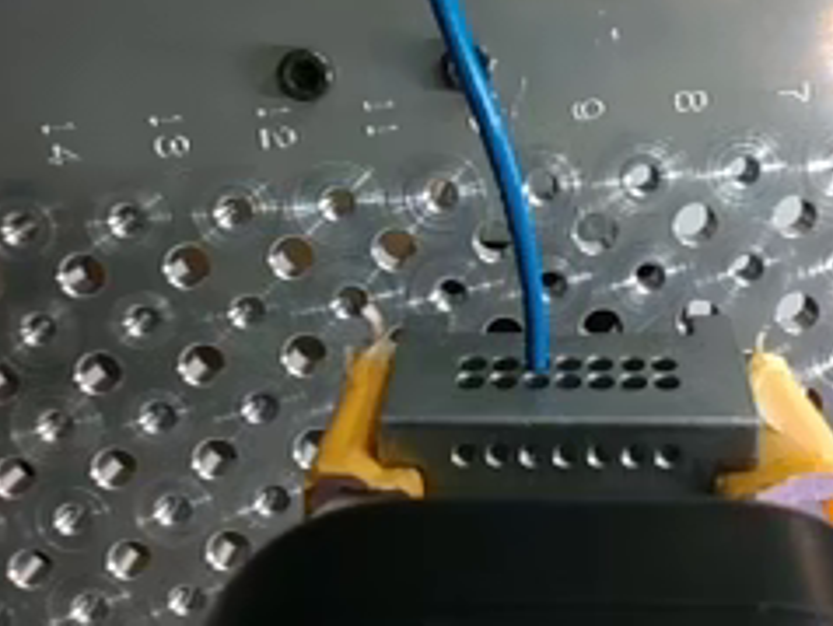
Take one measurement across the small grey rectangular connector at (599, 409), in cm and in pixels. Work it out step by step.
Actual size ≈ 4.0 cm
Edge pixels: (382, 414), (753, 406)
Apparent size = √((753 - 382)² + (414 - 406)²) = 371 px
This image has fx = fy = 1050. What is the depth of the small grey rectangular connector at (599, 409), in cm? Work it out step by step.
Depth = focal length × actual size / apparent size = 1050 × 4.0 / 371 = 11.3 cm
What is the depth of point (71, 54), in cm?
19.7
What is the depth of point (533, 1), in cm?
20.0
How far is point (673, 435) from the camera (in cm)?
11.3
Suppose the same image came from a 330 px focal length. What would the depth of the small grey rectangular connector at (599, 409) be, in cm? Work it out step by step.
Depth = focal length × actual size / apparent size = 330 × 4.0 / 371 = 3.6 cm
